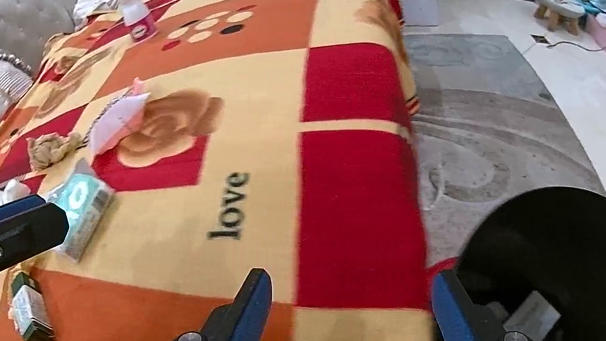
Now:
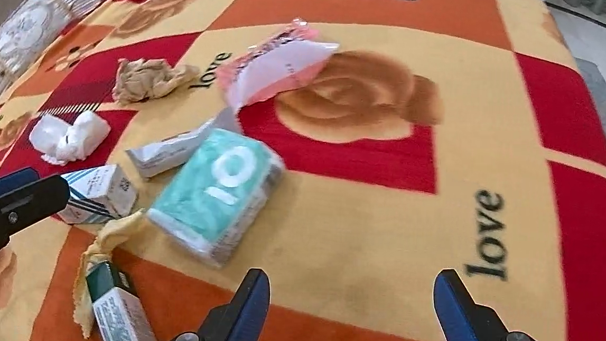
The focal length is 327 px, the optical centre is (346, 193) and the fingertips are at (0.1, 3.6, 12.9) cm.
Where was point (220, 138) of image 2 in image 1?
[74, 179]
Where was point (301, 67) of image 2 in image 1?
[129, 117]
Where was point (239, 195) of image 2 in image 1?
[80, 212]
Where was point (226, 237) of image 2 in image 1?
[74, 240]
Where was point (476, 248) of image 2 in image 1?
[218, 218]
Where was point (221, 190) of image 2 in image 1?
[72, 212]
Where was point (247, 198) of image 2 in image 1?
[83, 214]
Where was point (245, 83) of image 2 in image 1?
[95, 139]
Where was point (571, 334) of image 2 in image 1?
[302, 271]
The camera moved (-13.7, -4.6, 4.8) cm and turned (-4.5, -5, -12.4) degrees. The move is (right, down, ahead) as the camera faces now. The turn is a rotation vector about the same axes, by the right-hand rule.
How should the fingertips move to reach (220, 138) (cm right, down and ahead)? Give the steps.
Match in image 1: (74, 179)
Lens distortion: too large to triangulate
Estimated depth ~ 18.4 cm
Right of the camera ~ -7.6 cm
Down from the camera ~ -3.3 cm
Offset = (right, down, depth) - fingertips = (-7.6, -3.3, 18.4) - (0.1, 3.6, 12.9) = (-7.7, -6.9, 5.5) cm
If I closed now, would that point be between the fingertips? no
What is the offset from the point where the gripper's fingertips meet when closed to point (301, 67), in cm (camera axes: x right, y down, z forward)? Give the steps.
Match in image 1: (129, 117)
Lens distortion: too large to triangulate
Estimated depth ~ 22.6 cm
Right of the camera ~ -3.3 cm
Down from the camera ~ -9.3 cm
Offset = (right, down, depth) - fingertips = (-3.3, -9.3, 22.6) - (0.1, 3.6, 12.9) = (-3.4, -12.9, 9.7) cm
If I closed now, would that point be between the fingertips? no
